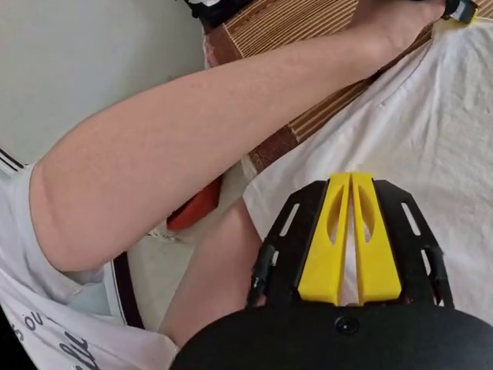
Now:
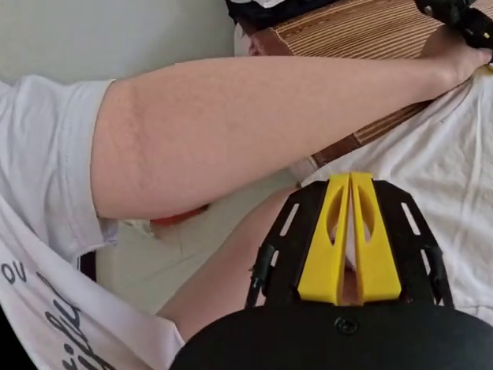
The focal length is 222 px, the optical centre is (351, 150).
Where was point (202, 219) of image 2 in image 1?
[212, 219]
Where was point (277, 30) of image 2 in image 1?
[227, 25]
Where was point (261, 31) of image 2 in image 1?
[215, 29]
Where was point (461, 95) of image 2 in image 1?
[416, 61]
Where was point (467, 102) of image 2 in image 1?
[421, 69]
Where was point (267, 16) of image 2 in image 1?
[219, 12]
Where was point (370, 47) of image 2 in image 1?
[313, 23]
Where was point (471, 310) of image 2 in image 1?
hidden
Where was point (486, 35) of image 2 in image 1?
out of view
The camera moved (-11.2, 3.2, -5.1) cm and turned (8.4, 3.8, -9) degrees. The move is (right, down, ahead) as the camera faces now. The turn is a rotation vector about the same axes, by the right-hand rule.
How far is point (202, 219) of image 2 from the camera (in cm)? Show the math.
Match in image 1: (212, 219)
Lens distortion: too large to triangulate
Depth by eye ≈ 106.0 cm
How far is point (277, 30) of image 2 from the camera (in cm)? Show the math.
Match in image 1: (227, 25)
Lens distortion: too large to triangulate
Depth by eye ≈ 60.0 cm
